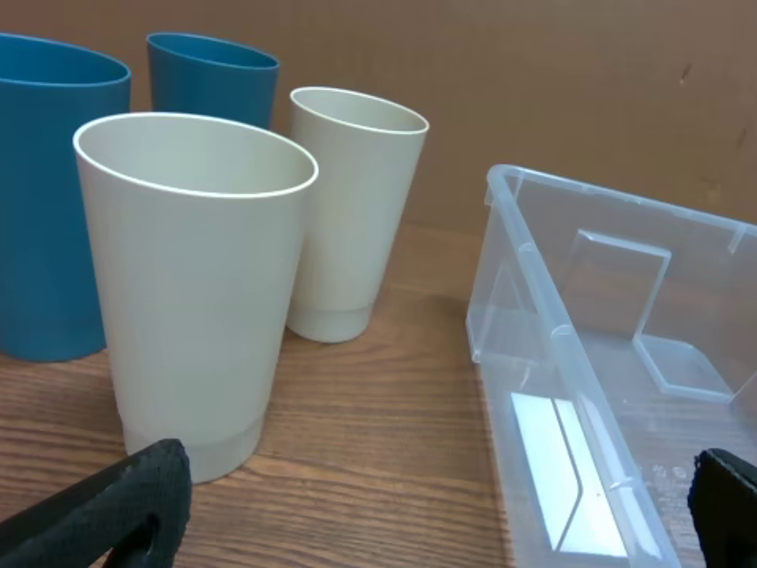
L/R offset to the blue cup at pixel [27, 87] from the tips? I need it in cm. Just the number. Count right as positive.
-18.2
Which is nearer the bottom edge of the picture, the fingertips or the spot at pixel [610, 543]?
the spot at pixel [610, 543]
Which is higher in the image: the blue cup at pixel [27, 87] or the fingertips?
the blue cup at pixel [27, 87]
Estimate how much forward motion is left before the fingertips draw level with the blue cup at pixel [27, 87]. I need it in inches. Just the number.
6.5
